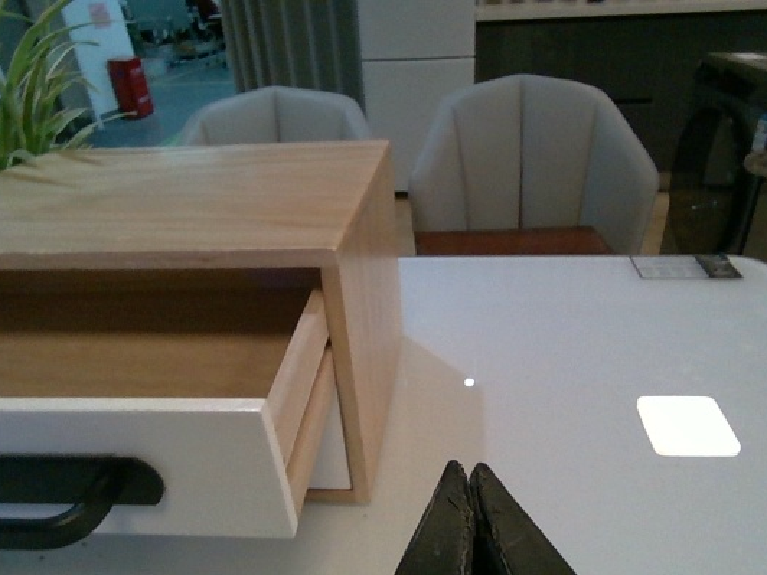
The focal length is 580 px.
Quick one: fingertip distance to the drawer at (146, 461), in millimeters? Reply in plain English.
Around 196 millimeters to the drawer at (146, 461).

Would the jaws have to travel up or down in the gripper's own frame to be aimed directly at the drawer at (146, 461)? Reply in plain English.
Move down.

